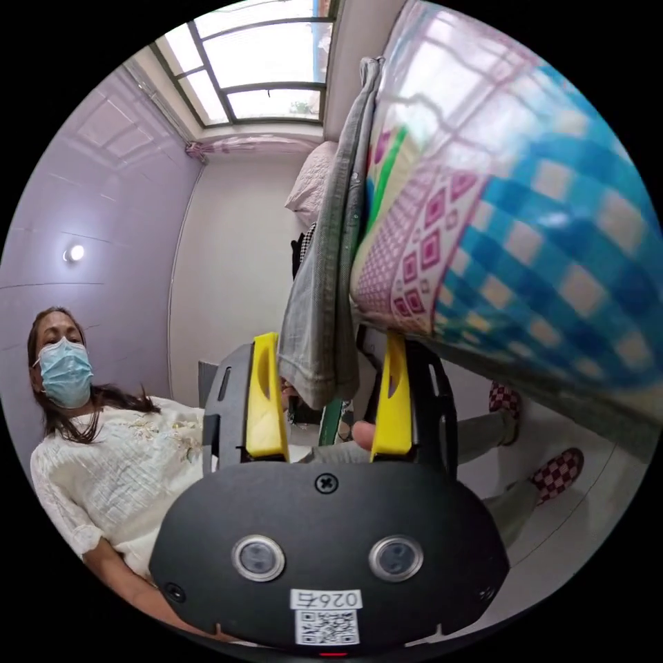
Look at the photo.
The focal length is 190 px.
1. Depth estimate for the spot at pixel (246, 341), please.
231 centimeters.
2. Depth estimate for the spot at pixel (191, 344), please.
222 centimeters.
3. Depth estimate for the spot at pixel (190, 394), please.
238 centimeters.
4. Depth estimate for the spot at pixel (261, 275), please.
210 centimeters.
5. Depth estimate for the spot at pixel (221, 187), please.
172 centimeters.
6. Depth estimate for the spot at pixel (320, 161), please.
137 centimeters.
7. Depth estimate for the spot at pixel (254, 260), please.
204 centimeters.
8. Report the point-to-point distance between the spot at pixel (320, 161) and the spot at pixel (191, 344).
257 centimeters.
